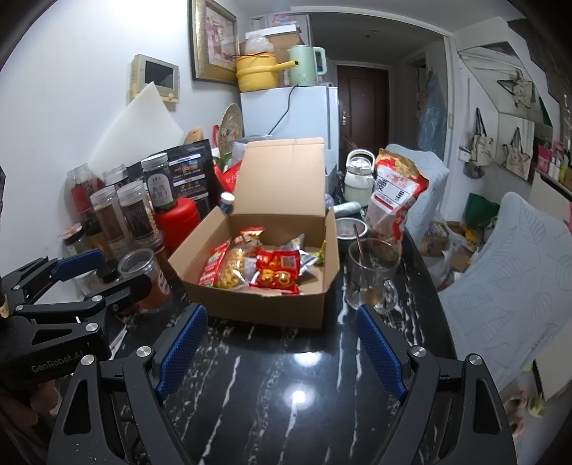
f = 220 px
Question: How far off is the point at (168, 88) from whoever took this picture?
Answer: 53.0 centimetres.

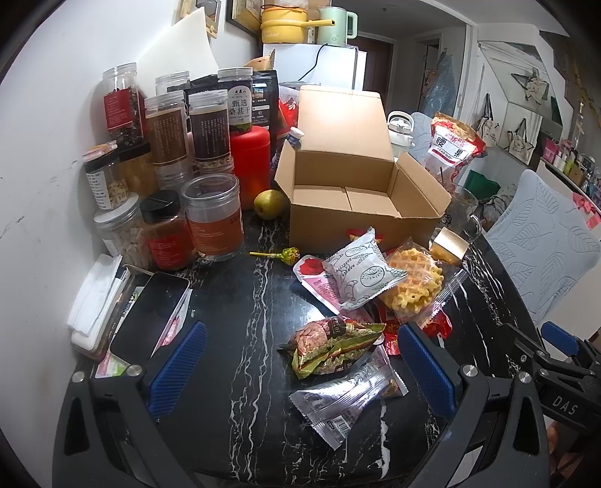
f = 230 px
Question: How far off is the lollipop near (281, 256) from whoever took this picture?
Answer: 33.5 centimetres.

